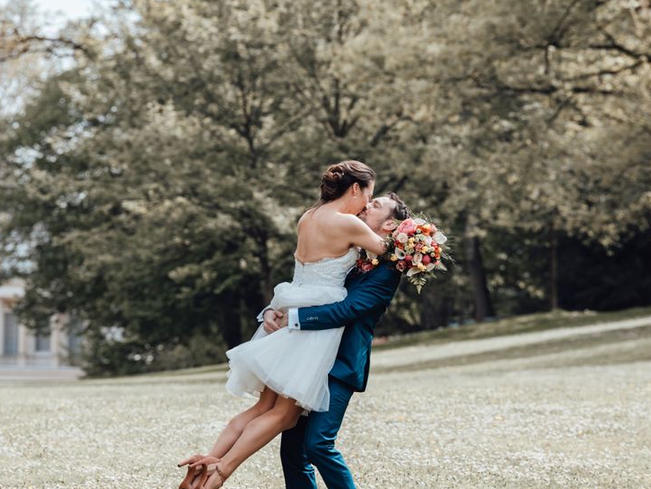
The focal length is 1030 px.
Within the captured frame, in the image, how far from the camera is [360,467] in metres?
8.34

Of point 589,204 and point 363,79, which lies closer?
point 363,79

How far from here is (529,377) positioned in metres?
17.9

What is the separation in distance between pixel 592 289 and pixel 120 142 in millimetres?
22874

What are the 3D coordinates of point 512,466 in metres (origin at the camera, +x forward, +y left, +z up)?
(8.48, -1.53, -1.81)

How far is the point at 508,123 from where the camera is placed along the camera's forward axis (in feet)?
90.8

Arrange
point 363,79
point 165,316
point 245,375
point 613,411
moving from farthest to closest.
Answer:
1. point 165,316
2. point 363,79
3. point 613,411
4. point 245,375

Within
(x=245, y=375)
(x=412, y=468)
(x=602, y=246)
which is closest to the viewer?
(x=245, y=375)

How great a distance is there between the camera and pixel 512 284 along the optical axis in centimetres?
4773

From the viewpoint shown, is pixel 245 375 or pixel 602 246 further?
pixel 602 246

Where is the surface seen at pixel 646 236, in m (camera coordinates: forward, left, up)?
(40.41, -12.49, 0.30)

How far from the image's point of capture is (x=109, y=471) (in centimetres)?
817

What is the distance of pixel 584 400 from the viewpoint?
43.6ft

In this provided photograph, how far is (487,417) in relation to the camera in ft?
38.4

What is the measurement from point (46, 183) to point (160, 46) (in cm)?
687

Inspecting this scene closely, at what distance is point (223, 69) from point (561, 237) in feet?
67.2

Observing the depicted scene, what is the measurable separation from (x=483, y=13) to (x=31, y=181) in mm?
18057

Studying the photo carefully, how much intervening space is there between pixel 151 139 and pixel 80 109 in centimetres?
665

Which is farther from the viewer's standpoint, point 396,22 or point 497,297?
point 497,297

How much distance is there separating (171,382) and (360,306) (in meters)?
18.6

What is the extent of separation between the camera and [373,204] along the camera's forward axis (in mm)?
6357

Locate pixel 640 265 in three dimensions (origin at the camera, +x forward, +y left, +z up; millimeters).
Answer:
(41823, -12677, -849)

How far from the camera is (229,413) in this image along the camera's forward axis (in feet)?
40.9
